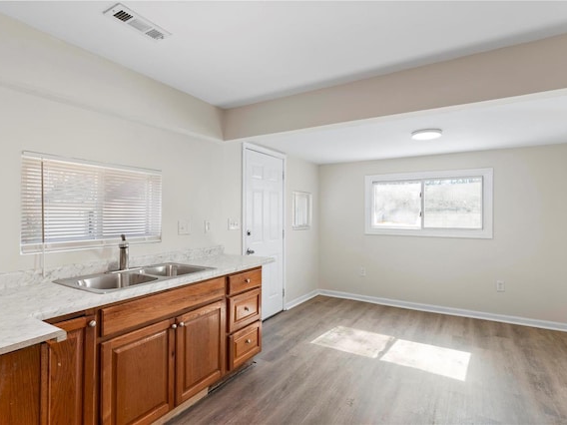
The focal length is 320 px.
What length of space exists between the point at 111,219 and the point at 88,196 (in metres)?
0.23

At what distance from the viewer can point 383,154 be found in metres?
4.41

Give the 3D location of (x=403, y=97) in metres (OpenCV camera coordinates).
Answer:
(0.85, -0.81, 2.24)

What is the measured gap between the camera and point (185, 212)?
287cm

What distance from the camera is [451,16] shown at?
1.63m

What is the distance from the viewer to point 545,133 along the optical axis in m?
3.22

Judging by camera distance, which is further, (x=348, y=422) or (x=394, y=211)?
(x=394, y=211)

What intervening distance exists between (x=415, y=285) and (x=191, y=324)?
3.49 m

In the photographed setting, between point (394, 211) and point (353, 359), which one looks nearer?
point (353, 359)

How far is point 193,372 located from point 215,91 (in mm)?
2132

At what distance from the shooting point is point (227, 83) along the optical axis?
251 cm

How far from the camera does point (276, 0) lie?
5.02ft

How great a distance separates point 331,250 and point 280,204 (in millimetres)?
1481

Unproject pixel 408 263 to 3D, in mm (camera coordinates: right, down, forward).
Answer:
(1811, 742, 4603)

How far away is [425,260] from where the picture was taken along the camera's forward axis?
14.7ft

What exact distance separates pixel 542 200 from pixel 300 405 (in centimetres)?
367

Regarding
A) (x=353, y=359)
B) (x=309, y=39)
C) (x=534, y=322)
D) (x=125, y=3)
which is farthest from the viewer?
(x=534, y=322)

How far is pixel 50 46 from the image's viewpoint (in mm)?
1871

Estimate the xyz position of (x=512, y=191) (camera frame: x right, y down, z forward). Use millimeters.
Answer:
(2848, -266, 3938)

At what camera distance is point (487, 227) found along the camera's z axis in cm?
408

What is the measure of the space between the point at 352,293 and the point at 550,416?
3.04 metres

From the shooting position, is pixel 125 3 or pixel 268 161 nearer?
pixel 125 3

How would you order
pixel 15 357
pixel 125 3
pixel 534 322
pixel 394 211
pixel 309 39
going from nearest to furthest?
pixel 15 357 < pixel 125 3 < pixel 309 39 < pixel 534 322 < pixel 394 211
